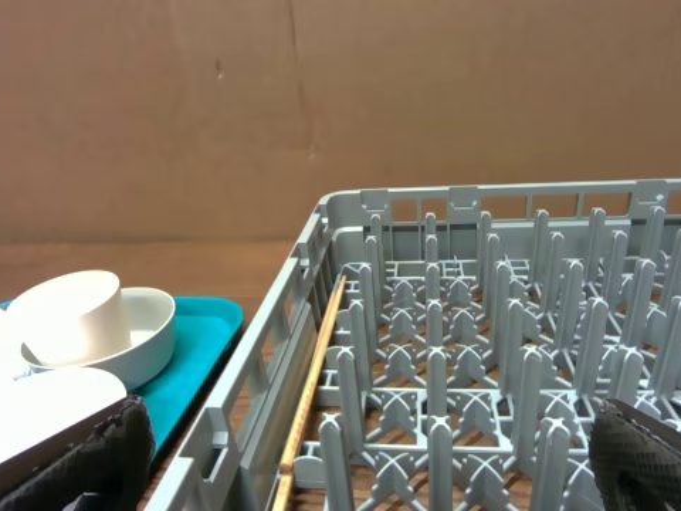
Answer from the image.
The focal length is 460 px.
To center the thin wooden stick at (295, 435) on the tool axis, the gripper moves 0.05 m to the left and 0.15 m down.
